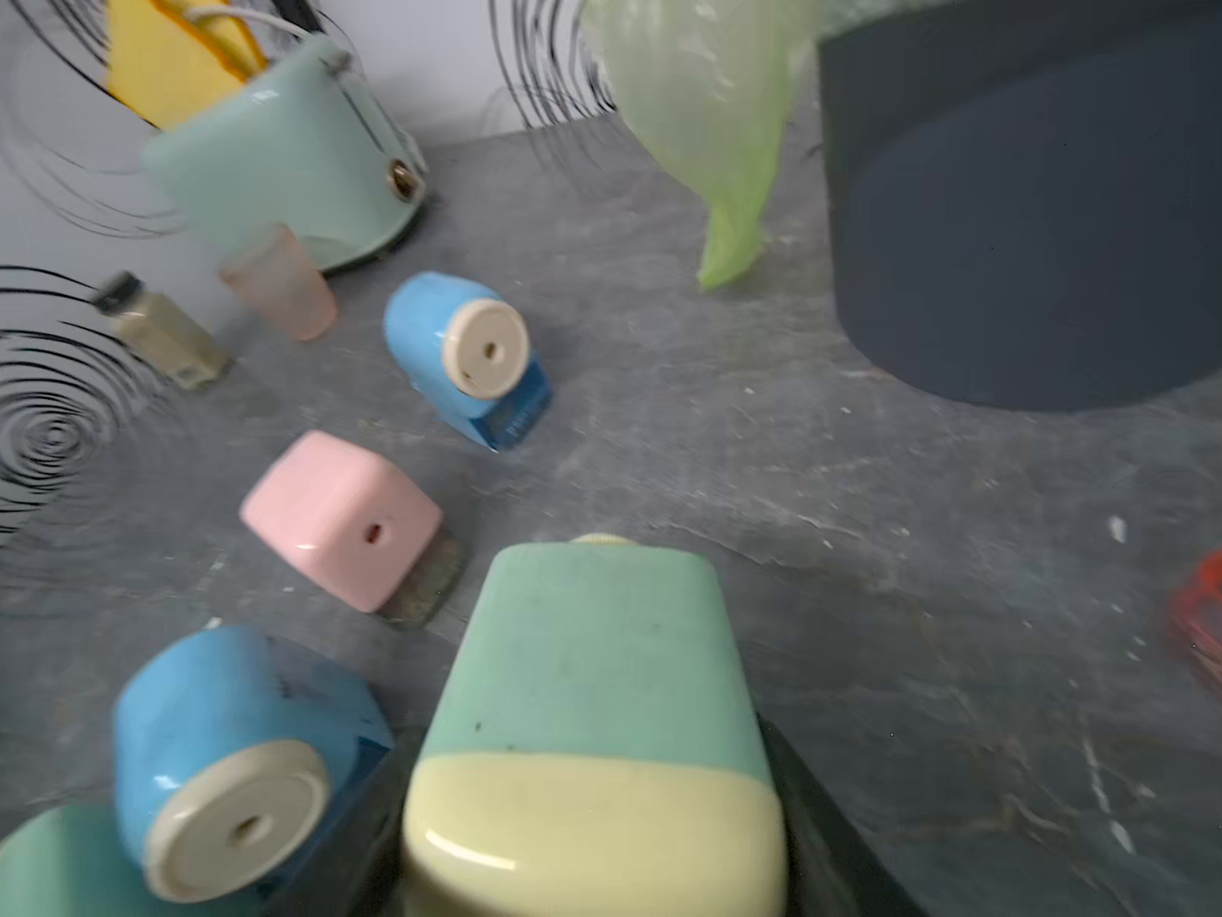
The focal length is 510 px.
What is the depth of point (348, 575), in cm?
21.3
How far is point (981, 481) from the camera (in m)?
0.198
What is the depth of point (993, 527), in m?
0.187
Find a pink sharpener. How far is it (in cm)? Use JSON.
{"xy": [336, 507], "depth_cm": 20.8}
